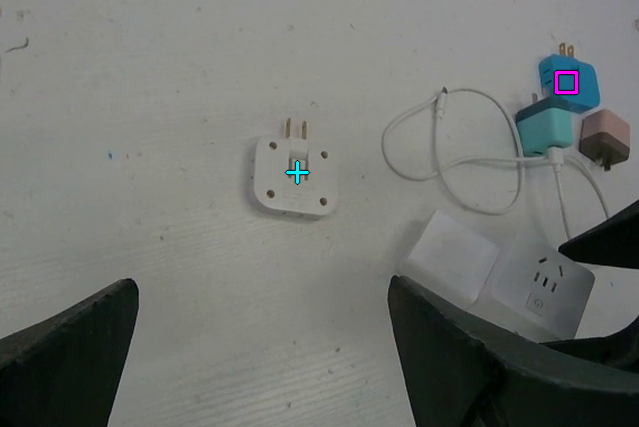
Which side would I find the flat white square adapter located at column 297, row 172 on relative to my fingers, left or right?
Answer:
right
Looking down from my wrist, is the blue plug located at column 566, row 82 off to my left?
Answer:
no
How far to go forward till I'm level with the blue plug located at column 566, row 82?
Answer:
about 12.2 inches
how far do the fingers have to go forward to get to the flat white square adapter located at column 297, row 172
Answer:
about 5.8 inches
